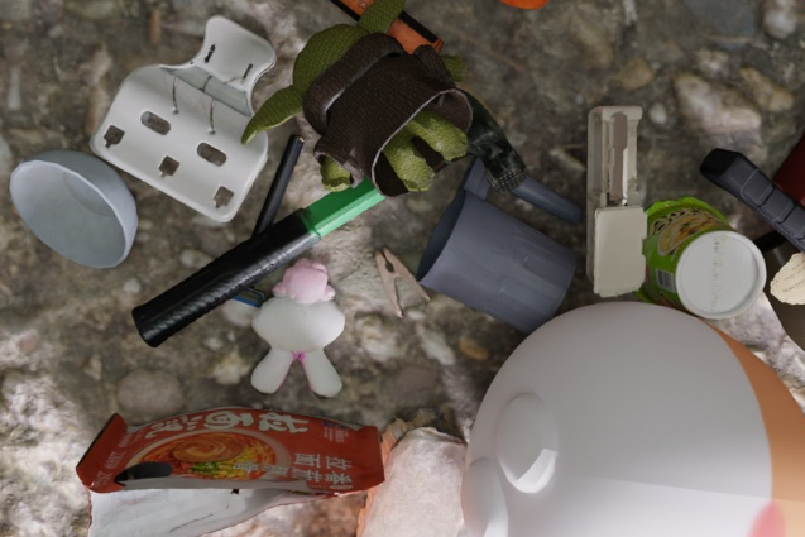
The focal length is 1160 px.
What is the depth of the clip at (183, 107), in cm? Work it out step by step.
Endpoints: (243, 26), (153, 188)
Physical size ~ 14.6 cm
Size in pixels = sqrt((243 - 153)**2 + (188 - 26)**2) = 185 px
Distance = focal length * physical size / size in pixels = 1160 * 14.6 / 185 = 91.5 cm
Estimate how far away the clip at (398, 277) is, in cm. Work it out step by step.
Endpoints: (378, 249), (413, 307)
Physical size ~ 5.7 cm
Size in pixels = sqrt((413 - 378)**2 + (307 - 249)**2) = 68 px
Distance = focal length * physical size / size in pixels = 1160 * 5.7 / 68 = 97.2 cm
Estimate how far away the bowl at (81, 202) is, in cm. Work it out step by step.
Endpoints: (15, 207), (136, 208)
Physical size ~ 9.5 cm
Size in pixels = sqrt((136 - 15)**2 + (208 - 207)**2) = 121 px
Distance = focal length * physical size / size in pixels = 1160 * 9.5 / 121 = 91.1 cm
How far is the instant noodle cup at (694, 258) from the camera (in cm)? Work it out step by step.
Endpoints: (644, 258), (763, 258)
Physical size ~ 9.5 cm
Size in pixels = 763 - 644 = 119 px
Distance = focal length * physical size / size in pixels = 1160 * 9.5 / 119 = 92.6 cm
